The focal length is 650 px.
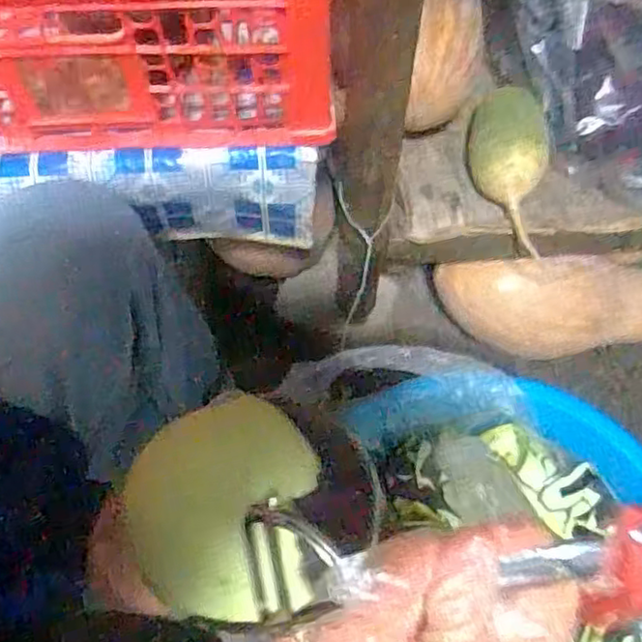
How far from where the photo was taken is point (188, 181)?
19.31 inches

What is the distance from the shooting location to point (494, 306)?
799mm

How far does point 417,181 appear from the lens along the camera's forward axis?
70.5cm

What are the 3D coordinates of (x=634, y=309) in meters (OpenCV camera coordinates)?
(0.400, -0.014, 0.824)

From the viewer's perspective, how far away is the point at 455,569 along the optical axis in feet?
0.720

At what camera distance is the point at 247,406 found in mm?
289

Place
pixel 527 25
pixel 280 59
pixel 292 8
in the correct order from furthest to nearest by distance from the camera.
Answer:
pixel 527 25, pixel 280 59, pixel 292 8

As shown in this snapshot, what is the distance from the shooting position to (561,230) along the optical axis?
0.680 m

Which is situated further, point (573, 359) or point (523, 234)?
point (573, 359)

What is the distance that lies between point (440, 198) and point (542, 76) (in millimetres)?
154

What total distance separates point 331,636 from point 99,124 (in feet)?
1.296

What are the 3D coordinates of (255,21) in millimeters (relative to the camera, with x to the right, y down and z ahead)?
(-40, -183, 395)

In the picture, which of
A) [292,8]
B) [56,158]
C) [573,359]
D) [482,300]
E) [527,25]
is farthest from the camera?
[573,359]

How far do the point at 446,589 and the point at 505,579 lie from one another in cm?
3.1

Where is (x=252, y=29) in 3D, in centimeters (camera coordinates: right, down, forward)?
(-4.2, -18.1, 40.1)

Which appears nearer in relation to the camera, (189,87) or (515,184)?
(189,87)

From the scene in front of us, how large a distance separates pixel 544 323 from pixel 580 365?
138mm

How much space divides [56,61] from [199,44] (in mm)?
96

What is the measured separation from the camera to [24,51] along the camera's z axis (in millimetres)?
412

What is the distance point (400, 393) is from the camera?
1.842 ft

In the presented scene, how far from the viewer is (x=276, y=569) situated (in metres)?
0.256

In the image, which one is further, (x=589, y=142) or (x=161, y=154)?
(x=589, y=142)

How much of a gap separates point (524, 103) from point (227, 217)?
33.1 centimetres
